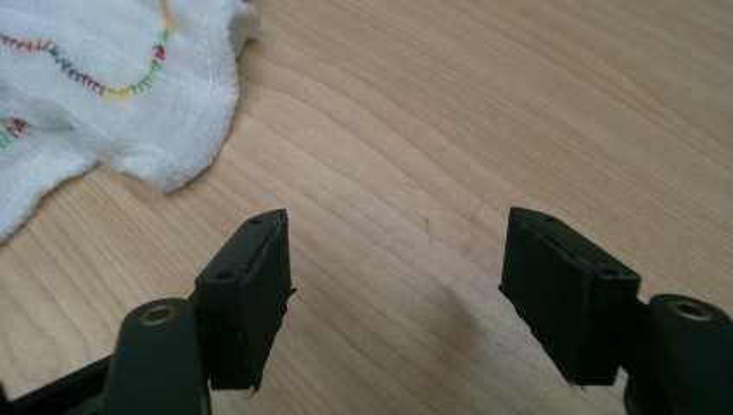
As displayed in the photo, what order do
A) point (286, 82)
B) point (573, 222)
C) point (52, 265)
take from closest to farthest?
point (52, 265) < point (573, 222) < point (286, 82)

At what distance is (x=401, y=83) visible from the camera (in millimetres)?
164

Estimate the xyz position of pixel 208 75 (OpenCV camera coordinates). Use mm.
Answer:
(-61, -51, 144)

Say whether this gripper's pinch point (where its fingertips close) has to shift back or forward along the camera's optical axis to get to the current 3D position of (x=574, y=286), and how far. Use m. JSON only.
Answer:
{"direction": "back", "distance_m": 0.042}

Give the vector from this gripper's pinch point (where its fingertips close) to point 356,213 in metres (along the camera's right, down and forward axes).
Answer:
(-0.012, -0.004, 0.020)

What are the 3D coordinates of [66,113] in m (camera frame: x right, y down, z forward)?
(-0.100, -0.032, 0.125)

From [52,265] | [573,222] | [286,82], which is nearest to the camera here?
[52,265]

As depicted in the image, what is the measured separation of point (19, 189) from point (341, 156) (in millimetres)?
108

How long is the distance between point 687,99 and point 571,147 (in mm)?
73

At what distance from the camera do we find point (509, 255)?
94mm

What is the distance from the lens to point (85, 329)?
0.350ft

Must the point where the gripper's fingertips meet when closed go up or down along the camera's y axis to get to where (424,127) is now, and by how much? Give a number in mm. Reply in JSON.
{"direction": "up", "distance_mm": 39}

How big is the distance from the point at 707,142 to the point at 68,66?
0.256 metres

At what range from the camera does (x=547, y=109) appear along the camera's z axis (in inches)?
6.46

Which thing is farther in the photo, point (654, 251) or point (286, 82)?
point (286, 82)

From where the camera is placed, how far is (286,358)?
108 millimetres

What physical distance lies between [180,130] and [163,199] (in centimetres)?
2.6

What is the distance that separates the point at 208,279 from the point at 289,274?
0.051 metres

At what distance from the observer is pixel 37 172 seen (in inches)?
4.94

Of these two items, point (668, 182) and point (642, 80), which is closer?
point (668, 182)

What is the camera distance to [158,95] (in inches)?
5.37

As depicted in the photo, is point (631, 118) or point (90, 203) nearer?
point (90, 203)

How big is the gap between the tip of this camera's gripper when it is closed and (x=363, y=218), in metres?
0.021

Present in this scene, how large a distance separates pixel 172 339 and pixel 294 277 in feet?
0.211

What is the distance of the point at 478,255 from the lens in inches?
5.05

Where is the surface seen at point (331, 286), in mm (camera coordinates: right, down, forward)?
(-11, 25, 119)

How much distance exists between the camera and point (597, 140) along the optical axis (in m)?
0.158
